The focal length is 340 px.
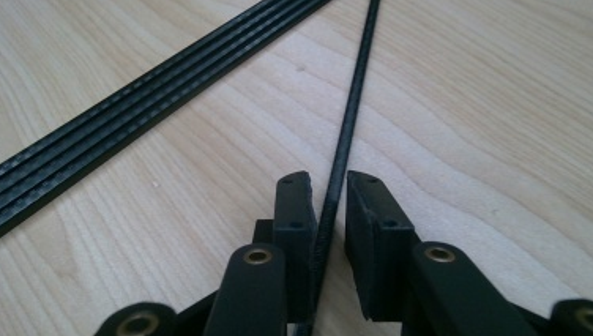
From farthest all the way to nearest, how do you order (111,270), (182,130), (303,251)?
(182,130), (111,270), (303,251)

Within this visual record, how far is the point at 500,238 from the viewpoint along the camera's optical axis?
11.3cm

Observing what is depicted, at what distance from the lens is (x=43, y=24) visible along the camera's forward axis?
158 millimetres

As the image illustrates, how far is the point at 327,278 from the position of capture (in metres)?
0.100

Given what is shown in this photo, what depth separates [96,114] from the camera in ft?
0.435

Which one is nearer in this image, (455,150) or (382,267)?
(382,267)

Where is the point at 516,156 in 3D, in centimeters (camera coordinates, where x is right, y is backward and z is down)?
(8.1, -12.5, -0.4)

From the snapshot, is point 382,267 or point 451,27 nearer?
point 382,267

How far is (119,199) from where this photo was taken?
12.2cm

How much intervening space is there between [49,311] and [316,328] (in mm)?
84

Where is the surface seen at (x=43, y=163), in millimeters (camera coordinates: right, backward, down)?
(-92, -124, -2)

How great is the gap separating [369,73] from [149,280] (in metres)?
0.113

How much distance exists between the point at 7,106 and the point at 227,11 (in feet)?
0.328

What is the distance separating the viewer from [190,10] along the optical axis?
160mm

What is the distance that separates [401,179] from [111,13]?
0.492 feet

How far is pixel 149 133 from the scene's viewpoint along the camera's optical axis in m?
0.133

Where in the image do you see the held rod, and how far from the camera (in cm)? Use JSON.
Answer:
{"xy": [358, 87], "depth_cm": 13.9}

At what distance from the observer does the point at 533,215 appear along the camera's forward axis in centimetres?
11.6
